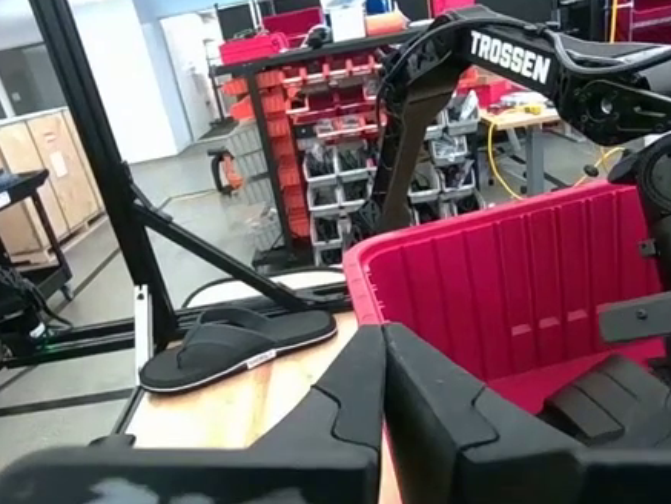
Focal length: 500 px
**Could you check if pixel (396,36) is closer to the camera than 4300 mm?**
yep

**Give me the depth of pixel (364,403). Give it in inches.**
2.6

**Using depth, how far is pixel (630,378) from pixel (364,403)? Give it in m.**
0.455

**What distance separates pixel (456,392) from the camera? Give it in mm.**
70

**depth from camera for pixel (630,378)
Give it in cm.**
43.2

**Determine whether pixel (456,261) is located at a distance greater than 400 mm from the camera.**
yep

